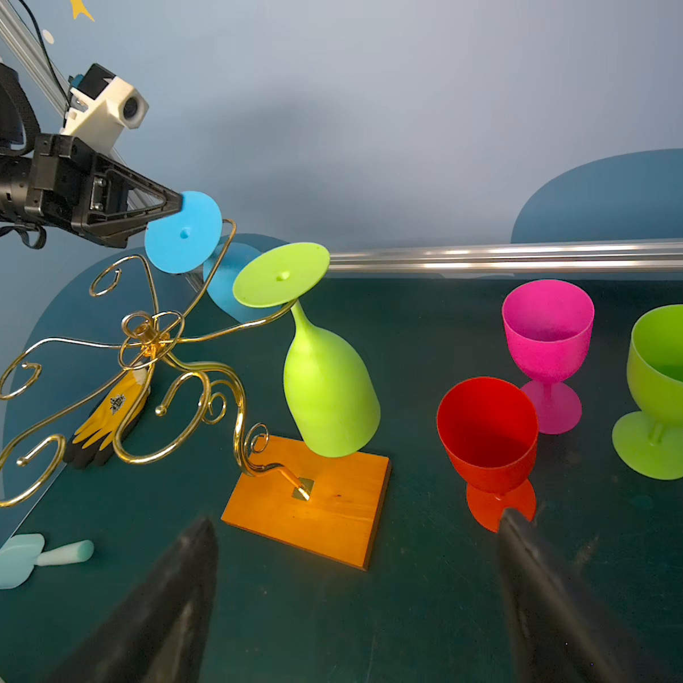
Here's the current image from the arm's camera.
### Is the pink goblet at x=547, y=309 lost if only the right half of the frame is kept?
no

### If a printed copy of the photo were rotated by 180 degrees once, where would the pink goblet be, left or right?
left

